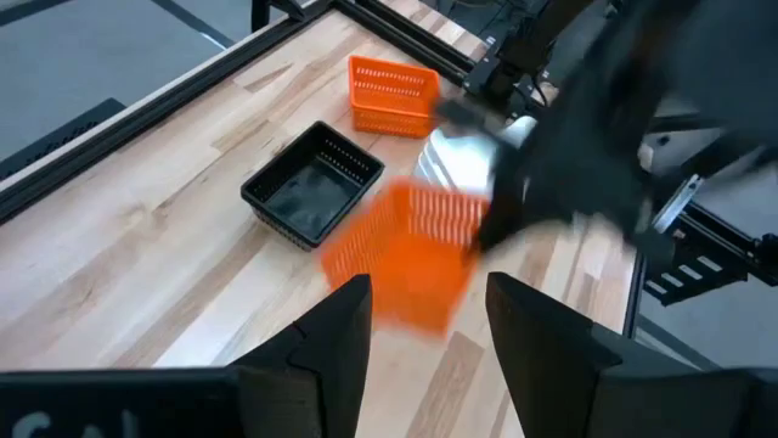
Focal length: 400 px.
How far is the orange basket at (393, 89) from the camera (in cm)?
69.9
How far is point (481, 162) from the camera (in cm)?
52.3
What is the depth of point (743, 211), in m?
2.330
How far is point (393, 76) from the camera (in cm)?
67.2
